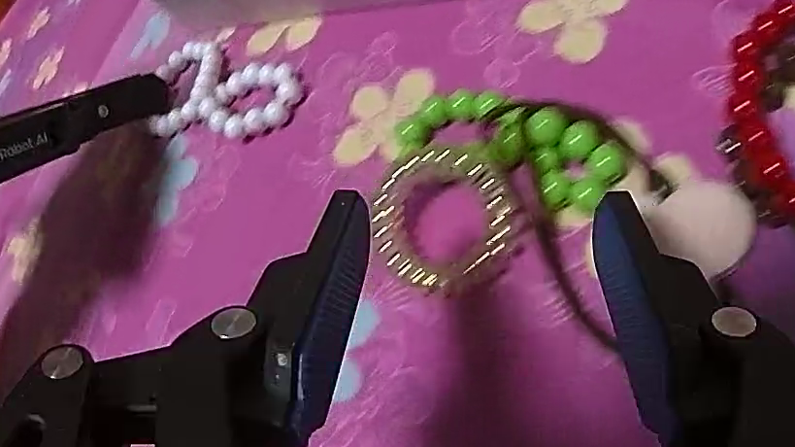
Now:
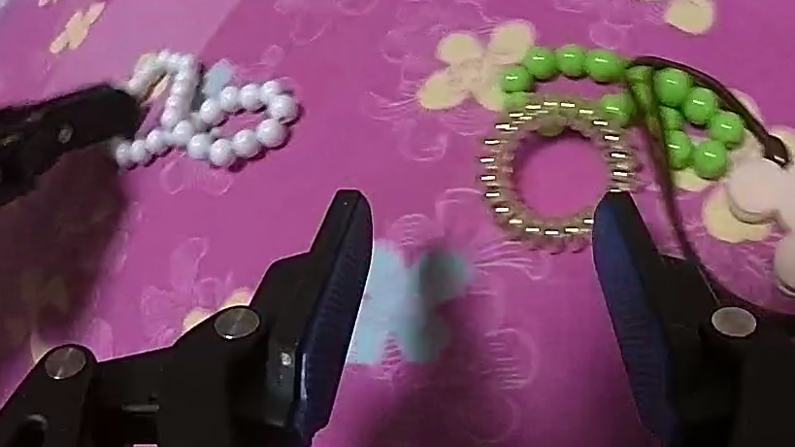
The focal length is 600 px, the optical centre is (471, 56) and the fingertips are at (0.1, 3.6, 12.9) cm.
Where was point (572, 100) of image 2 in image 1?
[454, 149]
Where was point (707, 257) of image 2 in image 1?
[587, 297]
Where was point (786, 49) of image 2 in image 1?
[680, 66]
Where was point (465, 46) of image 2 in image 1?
[374, 99]
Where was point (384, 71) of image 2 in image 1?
[308, 131]
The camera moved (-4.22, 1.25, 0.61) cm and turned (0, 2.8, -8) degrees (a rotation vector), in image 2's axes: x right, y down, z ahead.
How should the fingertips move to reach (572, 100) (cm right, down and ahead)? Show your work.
Same point in image 1: (454, 149)
Lens distortion: small
Corrected for the turn = (454, 149) rotated by (0, -2.8, 8) degrees = (412, 144)
Shift in x = 412 - 572 = -160 px
Pixels from centre = 412 - 471 = -59 px
Depth = (focal length * move right - pixels from centre * move ahead) / shift = (600 * (-4.22) - (-59) * 0.61) / (-160) = (-2532 - (-35.99)) / (-160) = -2496.01 / (-160) = 15.6 cm
Right of the camera = (x - centre x) * depth / focal length = (572 - 471) * 15.6 / 600 = 2.6 cm
Down from the camera = (y - centre y) * depth / focal length = (100 - 56) * 15.6 / 600 = 1.1 cm
From the fingertips = (right, down, depth) - fingertips = (2.6, 1.1, 15.6) - (0.1, 3.6, 12.9) = (2.5, -2.5, 2.7) cm
If I closed now, would that point be between the fingertips? no
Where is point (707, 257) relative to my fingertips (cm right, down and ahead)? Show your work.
Same point in image 1: (587, 297)
Lens distortion: too large to triangulate
Depth by eye: about 12.8 cm
Right of the camera: about 5.5 cm
Down from the camera: about 4.7 cm
From the fingertips = (right, down, depth) - fingertips = (5.5, 4.7, 12.8) - (0.1, 3.6, 12.9) = (5.4, 1.1, -0.1) cm
If I closed now, would that point be between the fingertips? no
